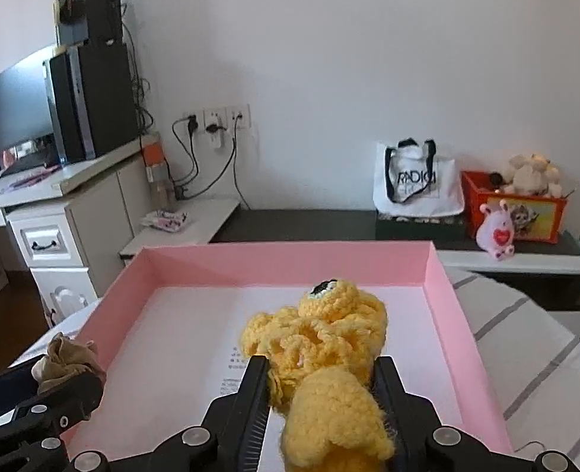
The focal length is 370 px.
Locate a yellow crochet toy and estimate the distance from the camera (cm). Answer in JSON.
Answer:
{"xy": [323, 344], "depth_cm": 11.2}

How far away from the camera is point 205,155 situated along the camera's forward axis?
4.554 ft

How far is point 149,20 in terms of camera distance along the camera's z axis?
3.844 feet

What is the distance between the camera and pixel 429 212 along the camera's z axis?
3.784 feet

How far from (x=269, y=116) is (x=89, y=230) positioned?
2.391 feet

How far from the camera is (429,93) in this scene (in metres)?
1.141

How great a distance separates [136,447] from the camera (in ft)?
0.671

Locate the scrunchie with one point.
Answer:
(65, 359)

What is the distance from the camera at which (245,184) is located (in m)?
1.420

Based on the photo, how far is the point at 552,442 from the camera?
0.171m

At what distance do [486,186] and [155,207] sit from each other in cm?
125.7

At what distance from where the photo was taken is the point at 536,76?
1.009 m

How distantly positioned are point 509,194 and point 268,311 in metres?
1.038

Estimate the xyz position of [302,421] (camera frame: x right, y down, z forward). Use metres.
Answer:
(0.002, 0.046, 0.082)

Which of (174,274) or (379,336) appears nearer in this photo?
(379,336)

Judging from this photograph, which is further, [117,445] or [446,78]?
[446,78]

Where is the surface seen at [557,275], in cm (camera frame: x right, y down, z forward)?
(85.5, 10.4, 94.2)

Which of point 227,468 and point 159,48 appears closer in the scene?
point 227,468

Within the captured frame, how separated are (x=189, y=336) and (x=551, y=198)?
1.220 metres
